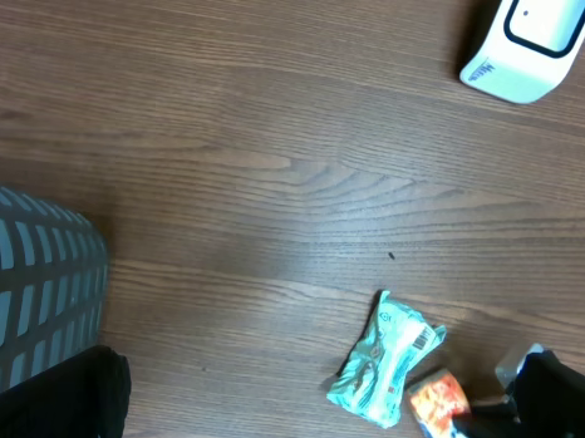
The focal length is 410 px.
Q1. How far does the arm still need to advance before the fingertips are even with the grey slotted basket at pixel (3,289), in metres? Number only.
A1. 0.082

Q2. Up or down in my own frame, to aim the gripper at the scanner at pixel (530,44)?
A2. up

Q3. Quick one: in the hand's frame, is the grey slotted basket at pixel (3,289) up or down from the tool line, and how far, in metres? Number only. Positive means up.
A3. -0.034

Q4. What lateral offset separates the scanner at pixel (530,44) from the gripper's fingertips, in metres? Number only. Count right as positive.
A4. 0.195

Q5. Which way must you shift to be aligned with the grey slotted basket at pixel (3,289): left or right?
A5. left

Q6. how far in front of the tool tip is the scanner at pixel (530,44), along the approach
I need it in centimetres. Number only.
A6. 34.1

